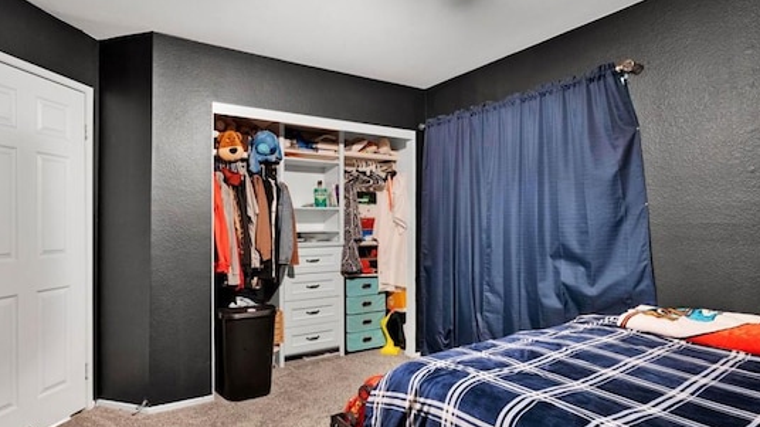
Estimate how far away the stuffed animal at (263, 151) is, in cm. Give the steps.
Opposite edges: (260, 130), (260, 173)
True size: about 32.8 cm
Size in pixels = 173 - 130 = 43 px
Focal length: about 430 px
Distance from the camera = focal length * true size / size in pixels = 430 * 32.8 / 43 = 328.0 cm
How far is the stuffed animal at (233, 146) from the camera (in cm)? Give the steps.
Opposite edges: (231, 129), (231, 162)
True size: about 24.1 cm
Size in pixels = 162 - 129 = 33 px
Distance from the camera = focal length * true size / size in pixels = 430 * 24.1 / 33 = 314.0 cm
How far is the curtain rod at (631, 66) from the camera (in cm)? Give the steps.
Opposite edges: (614, 66), (644, 67)
True size: about 17.0 cm
Size in pixels = sqrt((644 - 614)^2 + (67 - 66)^2) = 30 px
Distance from the camera = focal length * true size / size in pixels = 430 * 17.0 / 30 = 243.7 cm
